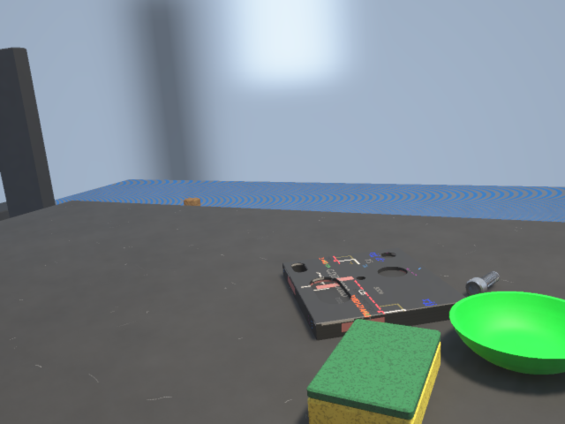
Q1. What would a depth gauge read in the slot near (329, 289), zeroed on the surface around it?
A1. 0.4 centimetres.

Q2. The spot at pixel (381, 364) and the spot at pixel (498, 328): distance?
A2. 11.7 centimetres.

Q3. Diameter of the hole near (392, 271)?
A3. 2.6 centimetres.

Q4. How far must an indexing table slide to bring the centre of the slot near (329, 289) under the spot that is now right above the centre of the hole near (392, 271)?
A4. 6.6 centimetres.

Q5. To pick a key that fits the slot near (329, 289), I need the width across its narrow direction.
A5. 2.6 centimetres.

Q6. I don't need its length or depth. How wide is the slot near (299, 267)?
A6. 1.4 centimetres.

